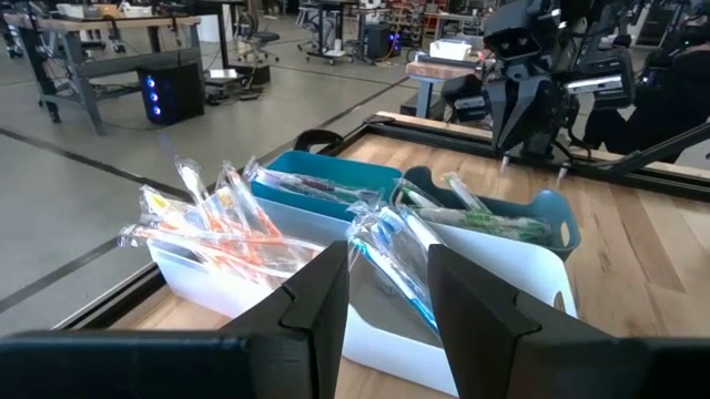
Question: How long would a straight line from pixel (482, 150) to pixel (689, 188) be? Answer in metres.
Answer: My estimate is 0.36 metres.

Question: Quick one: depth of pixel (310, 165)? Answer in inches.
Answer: Somewhere near 22 inches.

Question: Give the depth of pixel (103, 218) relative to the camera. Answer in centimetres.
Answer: That's 201 centimetres.

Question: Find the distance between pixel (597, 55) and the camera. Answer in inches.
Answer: Pixel (597, 55) sits about 13 inches away.

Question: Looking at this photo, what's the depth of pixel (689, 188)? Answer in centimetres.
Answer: Roughly 64 centimetres.

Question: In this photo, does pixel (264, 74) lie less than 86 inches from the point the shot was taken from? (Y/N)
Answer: N.

